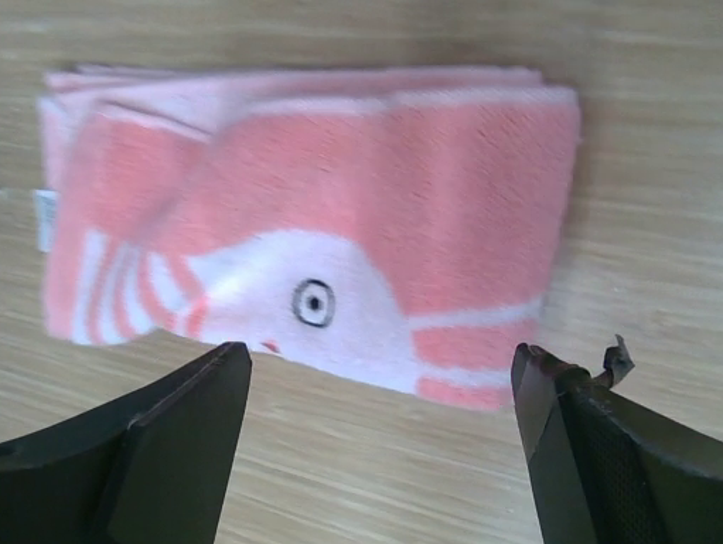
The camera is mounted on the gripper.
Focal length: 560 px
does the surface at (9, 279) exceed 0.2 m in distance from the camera Yes.
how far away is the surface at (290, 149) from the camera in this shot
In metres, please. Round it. Approximately 0.20 m.
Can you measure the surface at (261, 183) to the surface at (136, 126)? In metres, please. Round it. Approximately 0.08 m.
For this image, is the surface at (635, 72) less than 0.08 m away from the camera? No.
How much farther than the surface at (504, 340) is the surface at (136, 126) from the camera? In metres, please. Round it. Approximately 0.06 m.
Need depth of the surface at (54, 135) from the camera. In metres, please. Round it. Approximately 0.27 m.
